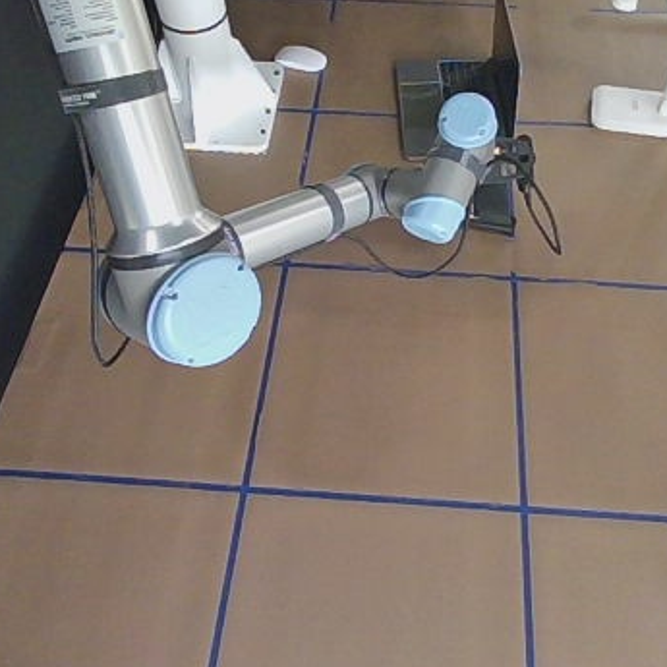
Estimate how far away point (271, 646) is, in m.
0.909
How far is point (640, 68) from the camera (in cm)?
156.7
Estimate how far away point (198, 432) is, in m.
1.072
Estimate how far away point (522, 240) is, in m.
1.284
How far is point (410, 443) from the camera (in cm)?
106.1
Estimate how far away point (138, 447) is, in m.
1.060
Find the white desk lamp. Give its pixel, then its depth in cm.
(617, 111), 145.1 cm
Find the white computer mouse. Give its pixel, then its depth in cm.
(306, 58), 154.7 cm
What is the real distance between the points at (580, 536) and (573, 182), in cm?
67.4
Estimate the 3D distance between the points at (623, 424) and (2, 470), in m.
0.920
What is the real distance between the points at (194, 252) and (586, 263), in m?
0.795
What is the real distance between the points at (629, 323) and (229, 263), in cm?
75.6
